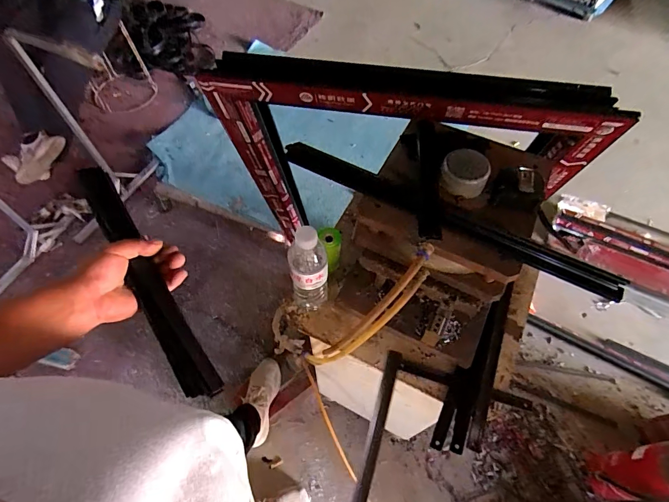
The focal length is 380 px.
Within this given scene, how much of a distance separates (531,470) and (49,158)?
2506 millimetres

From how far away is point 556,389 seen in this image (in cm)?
145.4

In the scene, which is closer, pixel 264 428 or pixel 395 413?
pixel 395 413

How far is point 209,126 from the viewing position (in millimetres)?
2235

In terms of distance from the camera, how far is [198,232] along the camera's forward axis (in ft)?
6.205

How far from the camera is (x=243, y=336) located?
1564mm

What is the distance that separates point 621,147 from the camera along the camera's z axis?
7.525ft

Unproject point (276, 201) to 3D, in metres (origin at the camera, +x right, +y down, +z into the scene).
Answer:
(-0.166, -0.141, 1.094)

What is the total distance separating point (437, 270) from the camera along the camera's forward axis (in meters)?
0.527

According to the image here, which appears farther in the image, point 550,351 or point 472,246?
point 550,351

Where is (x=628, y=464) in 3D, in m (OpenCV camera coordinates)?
(0.851, 0.619, 1.112)

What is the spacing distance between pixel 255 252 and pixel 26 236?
1.070 meters

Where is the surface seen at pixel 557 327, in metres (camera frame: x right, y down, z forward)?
(0.915, 0.312, 1.573)

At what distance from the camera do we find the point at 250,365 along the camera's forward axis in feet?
4.950

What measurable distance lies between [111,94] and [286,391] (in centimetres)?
213.2

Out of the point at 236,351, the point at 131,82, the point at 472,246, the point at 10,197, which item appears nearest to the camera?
the point at 472,246

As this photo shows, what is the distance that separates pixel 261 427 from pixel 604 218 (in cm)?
174.4

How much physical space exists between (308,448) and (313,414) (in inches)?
4.52

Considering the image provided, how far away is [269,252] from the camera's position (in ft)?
5.848

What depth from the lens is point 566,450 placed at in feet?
4.420

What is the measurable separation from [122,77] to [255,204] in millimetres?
1270

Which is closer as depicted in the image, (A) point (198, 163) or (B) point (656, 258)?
(B) point (656, 258)

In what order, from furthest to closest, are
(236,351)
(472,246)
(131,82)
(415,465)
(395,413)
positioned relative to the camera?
(131,82)
(236,351)
(415,465)
(395,413)
(472,246)
